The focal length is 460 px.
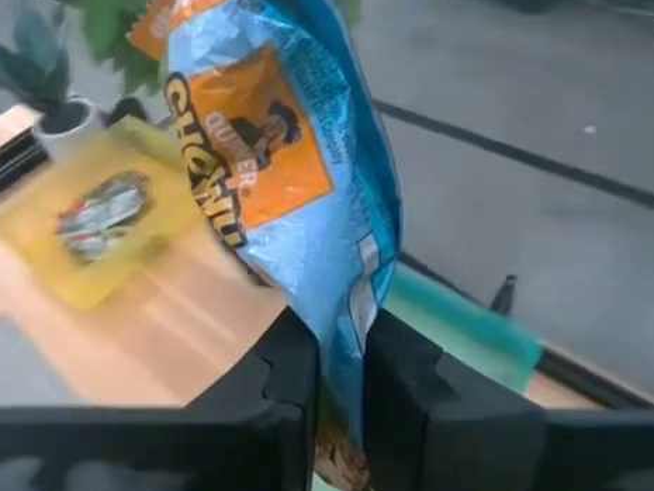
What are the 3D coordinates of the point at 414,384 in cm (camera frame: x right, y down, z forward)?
(1.2, 2.0, 6.6)

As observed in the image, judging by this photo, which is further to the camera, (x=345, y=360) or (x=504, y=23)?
(x=504, y=23)

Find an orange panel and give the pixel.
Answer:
(281, 148)

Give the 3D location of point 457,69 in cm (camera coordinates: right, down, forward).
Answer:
(63.2, -86.2, 227.7)

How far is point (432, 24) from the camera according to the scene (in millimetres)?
2545

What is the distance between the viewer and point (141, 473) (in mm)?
32

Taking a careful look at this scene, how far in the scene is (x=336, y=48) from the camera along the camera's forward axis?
9.2 cm

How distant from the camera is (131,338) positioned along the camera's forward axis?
502 mm

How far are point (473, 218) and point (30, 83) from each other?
1.46 metres

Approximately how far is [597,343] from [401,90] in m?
1.37

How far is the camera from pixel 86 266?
56.2 centimetres

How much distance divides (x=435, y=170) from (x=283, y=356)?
1858 millimetres

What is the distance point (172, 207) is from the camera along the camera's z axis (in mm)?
610

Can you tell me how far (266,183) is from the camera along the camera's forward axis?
8.7 centimetres

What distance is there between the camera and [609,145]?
1.91 m

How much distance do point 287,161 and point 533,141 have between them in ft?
6.82

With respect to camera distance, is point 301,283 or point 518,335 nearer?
point 301,283

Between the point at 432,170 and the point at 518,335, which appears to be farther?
the point at 432,170
